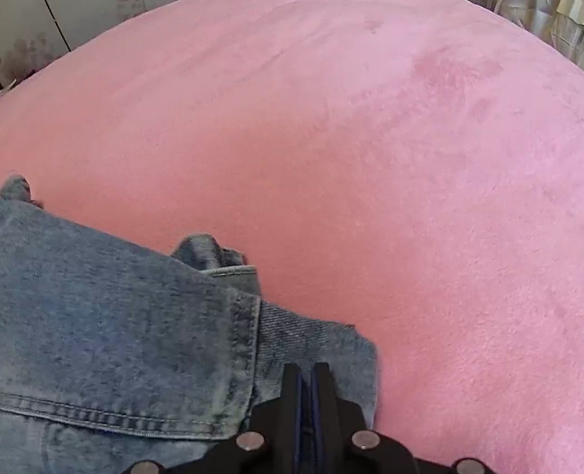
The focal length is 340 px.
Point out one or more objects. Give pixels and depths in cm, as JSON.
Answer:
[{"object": "jeans", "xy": [91, 346], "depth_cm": 12.1}]

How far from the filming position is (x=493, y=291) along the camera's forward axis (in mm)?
136

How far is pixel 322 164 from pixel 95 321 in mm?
155

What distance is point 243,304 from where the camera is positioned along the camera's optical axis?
0.451ft

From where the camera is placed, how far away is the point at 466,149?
0.197 meters

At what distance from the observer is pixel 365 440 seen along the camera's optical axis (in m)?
0.070

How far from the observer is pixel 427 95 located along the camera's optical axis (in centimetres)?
24.3

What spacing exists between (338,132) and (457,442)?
0.650ft

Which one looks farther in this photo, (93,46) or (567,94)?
(93,46)

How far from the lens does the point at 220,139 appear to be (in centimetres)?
25.1

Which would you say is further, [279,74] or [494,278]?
[279,74]

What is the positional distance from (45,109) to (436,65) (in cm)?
67.3

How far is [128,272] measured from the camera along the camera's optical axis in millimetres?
143

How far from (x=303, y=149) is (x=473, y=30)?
1.056 ft

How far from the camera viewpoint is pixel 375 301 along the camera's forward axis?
0.146 meters

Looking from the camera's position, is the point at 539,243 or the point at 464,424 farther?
the point at 539,243

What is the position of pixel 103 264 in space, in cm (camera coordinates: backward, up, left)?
(-14.5, -1.0, 9.1)

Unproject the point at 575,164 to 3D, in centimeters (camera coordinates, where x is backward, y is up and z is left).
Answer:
(-17.4, 6.0, -19.6)
